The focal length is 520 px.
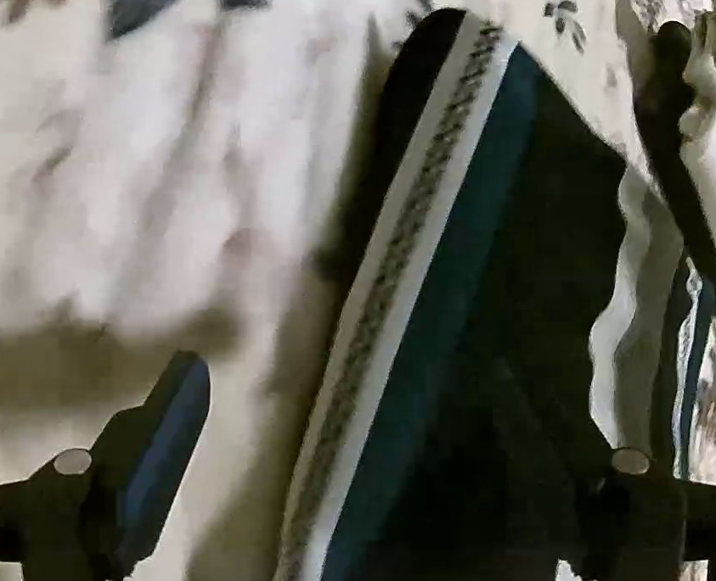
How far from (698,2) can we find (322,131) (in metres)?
1.160

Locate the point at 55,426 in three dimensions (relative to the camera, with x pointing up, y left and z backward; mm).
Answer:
(-41, 83, -125)

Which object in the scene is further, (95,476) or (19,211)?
(19,211)

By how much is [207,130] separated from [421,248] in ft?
0.245

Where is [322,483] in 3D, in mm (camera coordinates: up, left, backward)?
(-56, 10, -144)

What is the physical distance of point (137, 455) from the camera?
0.079 meters

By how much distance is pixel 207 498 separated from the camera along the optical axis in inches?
5.83

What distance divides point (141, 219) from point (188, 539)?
3.91 inches

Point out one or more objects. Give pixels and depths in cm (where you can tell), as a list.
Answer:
- dark shorts (455, 366)
- bedspread (22, 171): 11.7 cm

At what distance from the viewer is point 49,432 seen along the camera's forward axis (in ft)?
0.408

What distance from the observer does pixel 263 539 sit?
0.522ft

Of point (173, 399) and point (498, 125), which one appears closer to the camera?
point (173, 399)

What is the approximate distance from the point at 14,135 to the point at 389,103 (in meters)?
0.132

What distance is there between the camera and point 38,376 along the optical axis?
0.122 metres

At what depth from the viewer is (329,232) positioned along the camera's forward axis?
6.84 inches

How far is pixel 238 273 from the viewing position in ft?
0.495

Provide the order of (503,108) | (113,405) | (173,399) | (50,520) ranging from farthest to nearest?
(503,108)
(113,405)
(173,399)
(50,520)

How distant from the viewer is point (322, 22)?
6.92 inches
